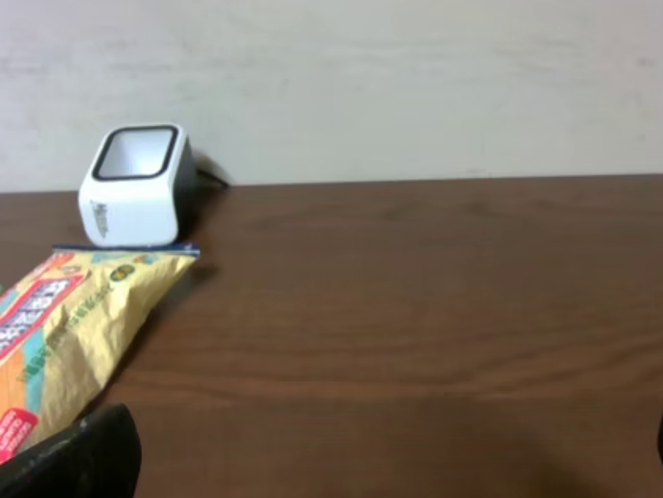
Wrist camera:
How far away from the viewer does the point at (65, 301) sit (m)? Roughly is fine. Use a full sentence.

Relative to the camera, the point at (65, 301) sits at a depth of 0.36 meters.

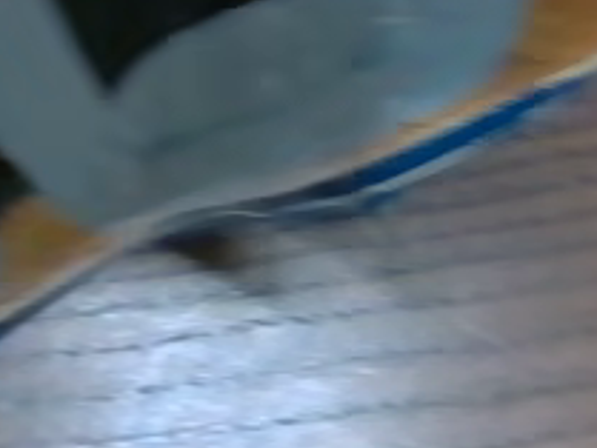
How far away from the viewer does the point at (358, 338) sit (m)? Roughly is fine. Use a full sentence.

Relative to the camera, the point at (358, 338) sits at a depth of 0.12 meters.

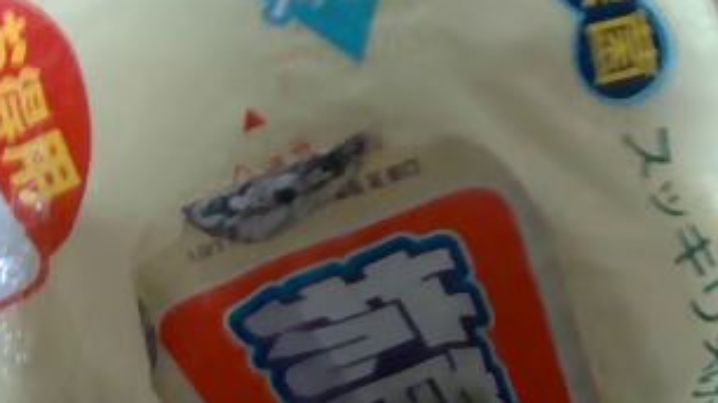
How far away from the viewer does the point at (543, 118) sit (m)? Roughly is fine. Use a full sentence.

Relative to the camera, the point at (543, 118) sits at a depth of 0.10 meters.

